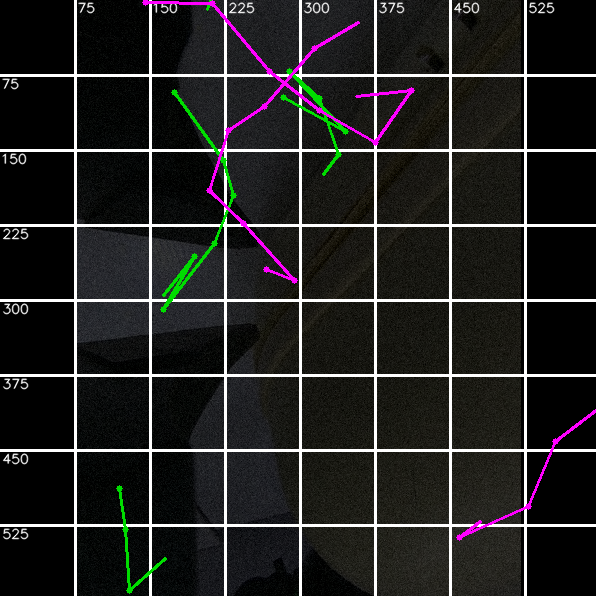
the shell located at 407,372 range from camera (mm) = 119
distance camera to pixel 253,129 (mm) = 238
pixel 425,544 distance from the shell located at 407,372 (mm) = 55
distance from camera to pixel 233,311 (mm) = 337
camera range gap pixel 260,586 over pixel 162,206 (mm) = 247
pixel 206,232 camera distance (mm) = 115
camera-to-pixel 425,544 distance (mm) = 115
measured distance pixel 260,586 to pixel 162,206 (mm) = 381
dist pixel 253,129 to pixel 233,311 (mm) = 160
